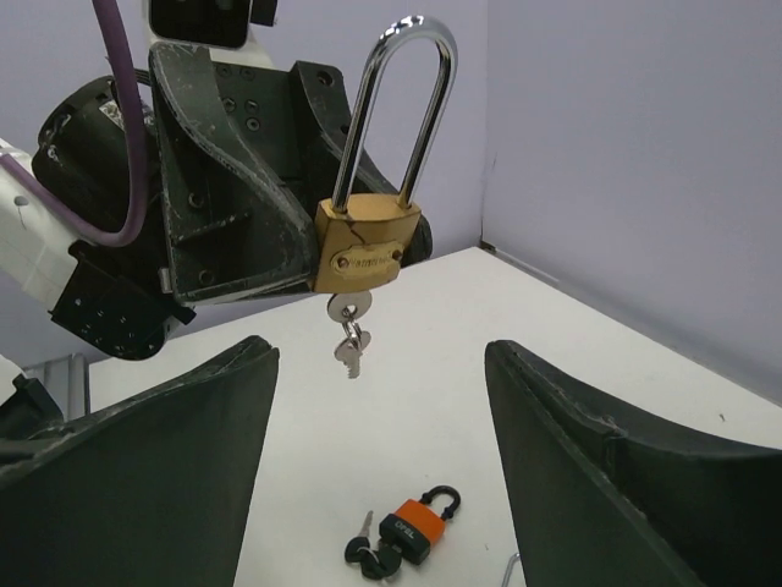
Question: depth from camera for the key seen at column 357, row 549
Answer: 0.407m

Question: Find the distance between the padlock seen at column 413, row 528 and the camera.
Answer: 0.406m

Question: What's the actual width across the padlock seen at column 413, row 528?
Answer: 0.043m

